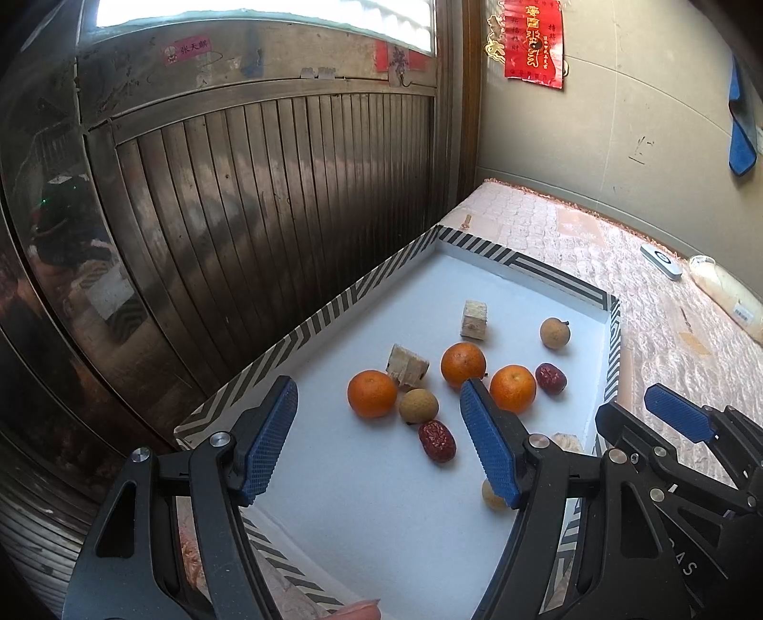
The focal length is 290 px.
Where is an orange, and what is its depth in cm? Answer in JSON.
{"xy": [372, 392], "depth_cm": 17.7}
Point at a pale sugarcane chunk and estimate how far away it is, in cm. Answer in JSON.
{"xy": [406, 369], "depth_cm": 19.1}
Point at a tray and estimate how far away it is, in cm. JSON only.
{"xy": [364, 517], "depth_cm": 13.9}
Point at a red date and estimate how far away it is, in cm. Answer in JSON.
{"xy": [438, 442], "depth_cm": 15.9}
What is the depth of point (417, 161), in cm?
54.9
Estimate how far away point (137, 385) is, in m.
0.192
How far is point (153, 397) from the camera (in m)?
0.210
